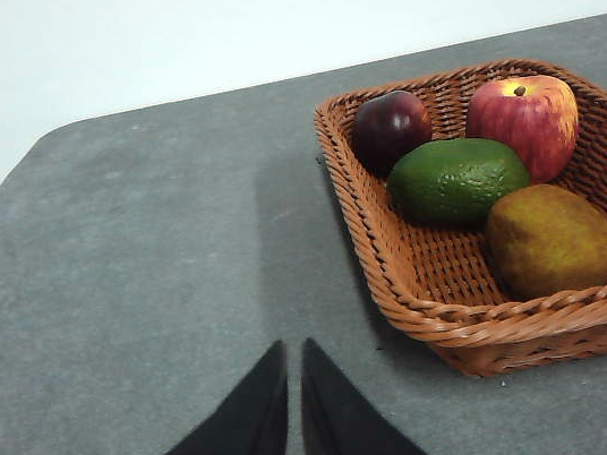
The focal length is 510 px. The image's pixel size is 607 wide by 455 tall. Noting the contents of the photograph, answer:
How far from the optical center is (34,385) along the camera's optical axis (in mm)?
295

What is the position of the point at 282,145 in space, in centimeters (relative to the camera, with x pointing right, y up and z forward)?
(-2.1, 8.4, 52.6)

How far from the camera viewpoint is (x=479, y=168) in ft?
1.010

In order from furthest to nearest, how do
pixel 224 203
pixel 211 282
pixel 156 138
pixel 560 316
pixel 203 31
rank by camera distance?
pixel 203 31 → pixel 156 138 → pixel 224 203 → pixel 211 282 → pixel 560 316

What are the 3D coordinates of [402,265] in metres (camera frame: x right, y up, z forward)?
(0.057, -0.022, 0.297)

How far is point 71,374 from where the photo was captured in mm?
299

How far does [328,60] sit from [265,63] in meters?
0.087

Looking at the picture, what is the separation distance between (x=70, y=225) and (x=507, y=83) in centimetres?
37.1

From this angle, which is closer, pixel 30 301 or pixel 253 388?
pixel 253 388

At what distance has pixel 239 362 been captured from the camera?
285 mm

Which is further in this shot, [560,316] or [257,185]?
[257,185]

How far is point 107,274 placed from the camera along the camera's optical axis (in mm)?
379

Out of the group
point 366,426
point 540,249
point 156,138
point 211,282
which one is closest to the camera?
point 366,426

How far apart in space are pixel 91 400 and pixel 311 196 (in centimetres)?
22.6

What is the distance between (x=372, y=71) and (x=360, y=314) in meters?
0.461

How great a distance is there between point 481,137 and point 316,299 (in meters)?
0.156

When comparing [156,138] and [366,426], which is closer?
[366,426]

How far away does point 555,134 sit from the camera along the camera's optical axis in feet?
1.086

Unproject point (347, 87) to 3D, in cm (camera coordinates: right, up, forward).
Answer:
(5.4, 17.5, 64.5)

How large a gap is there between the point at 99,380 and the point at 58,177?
0.336 meters

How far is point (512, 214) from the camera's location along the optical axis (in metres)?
0.269

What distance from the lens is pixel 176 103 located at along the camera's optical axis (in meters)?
0.712

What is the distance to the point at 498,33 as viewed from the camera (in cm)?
71.5
